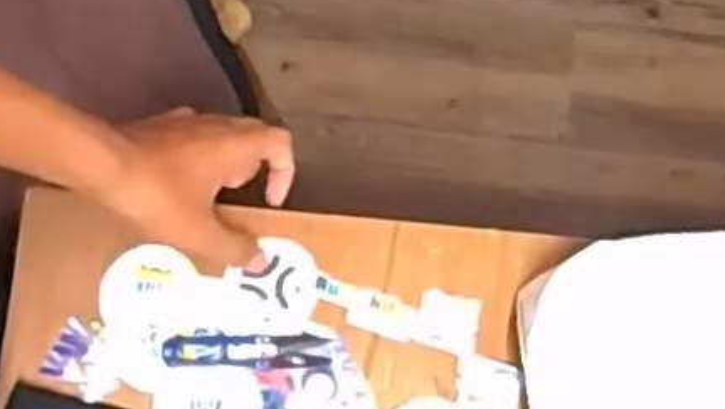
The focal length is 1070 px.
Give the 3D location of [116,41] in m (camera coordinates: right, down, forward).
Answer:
(-0.232, -0.154, 0.992)

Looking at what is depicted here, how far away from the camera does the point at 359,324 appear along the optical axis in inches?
27.06

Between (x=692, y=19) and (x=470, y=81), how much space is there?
35.2 cm

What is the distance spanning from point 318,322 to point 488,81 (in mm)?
914

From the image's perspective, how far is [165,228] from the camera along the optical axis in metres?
0.62

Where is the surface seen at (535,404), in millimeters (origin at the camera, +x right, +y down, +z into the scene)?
(103, 119, 647)

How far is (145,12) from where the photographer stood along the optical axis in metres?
0.99

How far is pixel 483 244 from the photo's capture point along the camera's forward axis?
0.70 metres

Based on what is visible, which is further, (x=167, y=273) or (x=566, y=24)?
(x=566, y=24)

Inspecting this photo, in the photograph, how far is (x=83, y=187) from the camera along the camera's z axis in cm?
58.4

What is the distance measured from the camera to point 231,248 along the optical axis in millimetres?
643

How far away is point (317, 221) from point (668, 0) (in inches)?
42.04

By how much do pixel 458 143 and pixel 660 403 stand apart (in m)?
0.91

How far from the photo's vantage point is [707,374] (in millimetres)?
654

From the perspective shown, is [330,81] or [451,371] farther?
[330,81]

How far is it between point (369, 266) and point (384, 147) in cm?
85.4

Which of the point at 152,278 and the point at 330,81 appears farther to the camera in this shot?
the point at 330,81

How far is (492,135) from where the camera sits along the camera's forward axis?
5.035 ft

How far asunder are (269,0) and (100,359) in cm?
96.8

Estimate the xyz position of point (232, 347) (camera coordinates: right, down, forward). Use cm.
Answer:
(-8.3, 9.2, 68.1)

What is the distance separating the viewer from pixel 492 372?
688 millimetres
